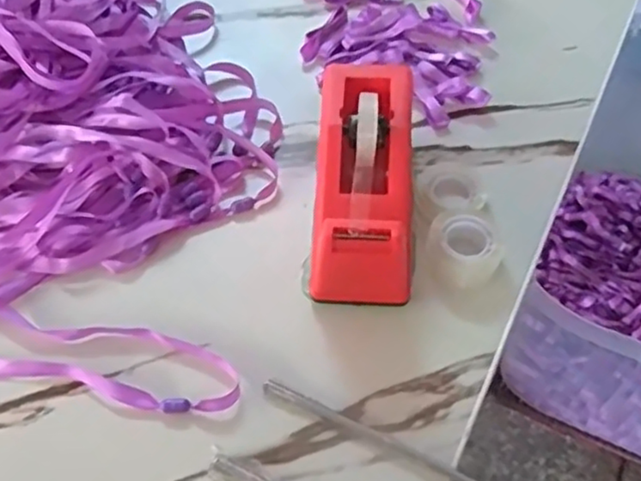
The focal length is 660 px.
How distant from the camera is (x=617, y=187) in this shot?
0.93 m

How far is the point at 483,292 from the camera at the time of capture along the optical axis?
1.365 feet

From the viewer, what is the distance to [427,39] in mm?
560

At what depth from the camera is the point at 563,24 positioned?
57.6 centimetres

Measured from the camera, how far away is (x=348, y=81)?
43.0 cm

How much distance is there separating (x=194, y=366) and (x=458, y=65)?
0.32 m

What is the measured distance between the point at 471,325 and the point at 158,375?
19.0 cm

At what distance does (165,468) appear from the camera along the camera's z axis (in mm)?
356

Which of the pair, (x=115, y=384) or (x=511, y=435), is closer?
(x=115, y=384)

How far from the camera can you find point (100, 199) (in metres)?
0.45

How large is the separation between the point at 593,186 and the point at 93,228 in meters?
0.72

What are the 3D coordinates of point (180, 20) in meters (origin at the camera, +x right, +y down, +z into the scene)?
(-0.122, -0.191, 0.573)

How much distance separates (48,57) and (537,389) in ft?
1.98

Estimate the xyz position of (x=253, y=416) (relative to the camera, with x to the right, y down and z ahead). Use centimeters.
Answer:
(-3.8, 9.9, 37.3)

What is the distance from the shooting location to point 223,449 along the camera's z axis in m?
0.36

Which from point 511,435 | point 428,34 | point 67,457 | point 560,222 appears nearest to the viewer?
point 67,457

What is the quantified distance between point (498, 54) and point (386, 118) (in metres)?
0.20

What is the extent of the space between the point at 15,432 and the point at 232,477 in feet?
0.42

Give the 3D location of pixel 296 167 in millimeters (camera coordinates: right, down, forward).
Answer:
(-18, -53, 481)

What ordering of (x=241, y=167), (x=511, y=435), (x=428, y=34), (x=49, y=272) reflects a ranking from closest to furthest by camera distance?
(x=49, y=272)
(x=241, y=167)
(x=428, y=34)
(x=511, y=435)

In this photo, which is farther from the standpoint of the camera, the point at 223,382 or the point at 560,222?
the point at 560,222

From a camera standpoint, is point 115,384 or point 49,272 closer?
point 115,384

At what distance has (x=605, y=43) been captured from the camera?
0.56m
